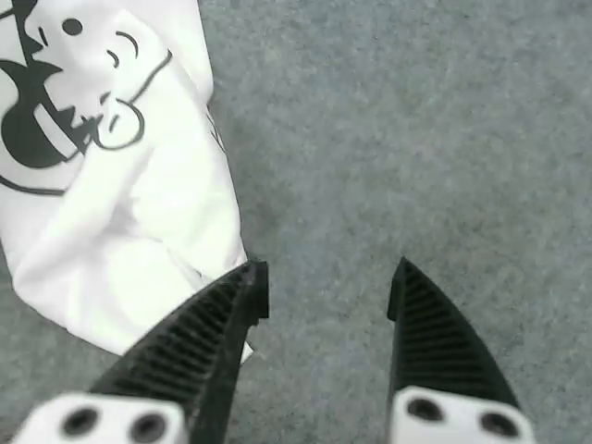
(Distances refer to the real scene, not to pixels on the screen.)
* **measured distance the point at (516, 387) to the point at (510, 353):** 2.6 cm
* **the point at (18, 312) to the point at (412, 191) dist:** 25.9 cm
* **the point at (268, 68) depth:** 27.7 cm
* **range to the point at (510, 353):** 31.9 cm
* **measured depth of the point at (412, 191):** 30.1 cm
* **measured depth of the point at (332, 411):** 28.3 cm
